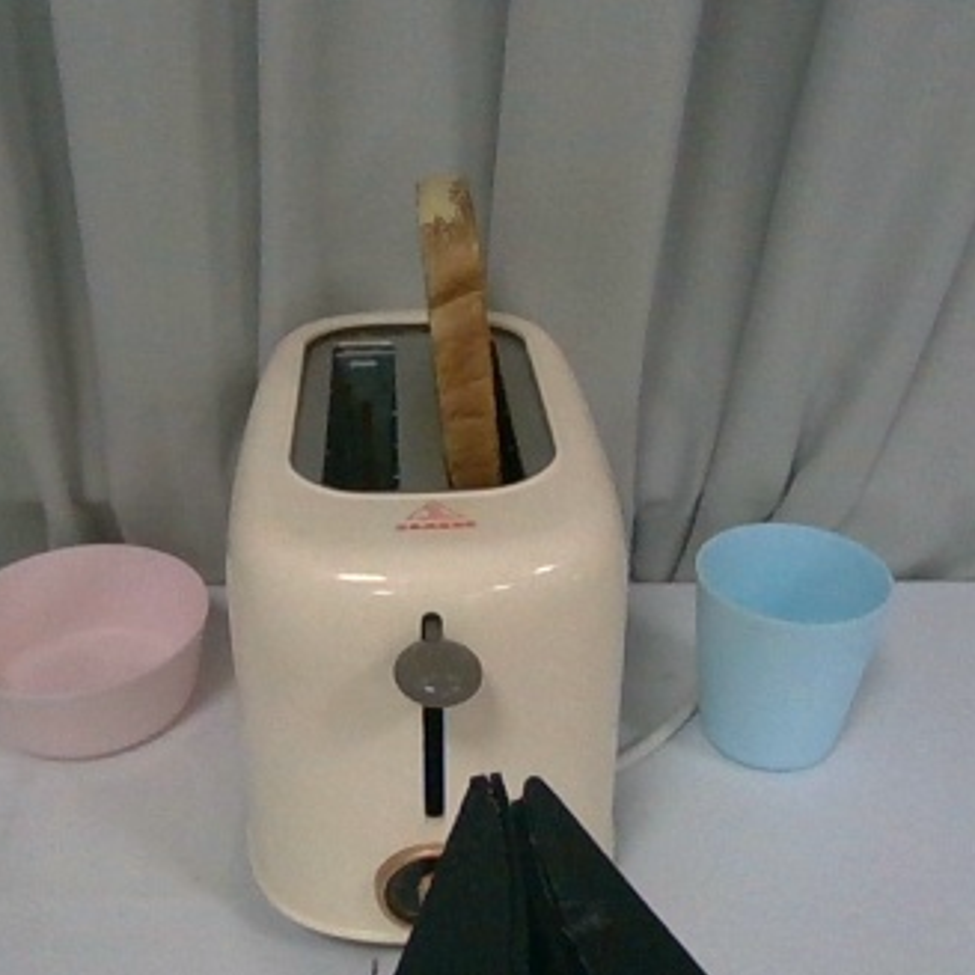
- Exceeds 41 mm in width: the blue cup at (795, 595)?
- yes
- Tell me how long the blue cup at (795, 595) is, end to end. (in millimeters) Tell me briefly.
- 102 mm.
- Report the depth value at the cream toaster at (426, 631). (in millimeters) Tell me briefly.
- Roughly 341 mm from the viewpoint.
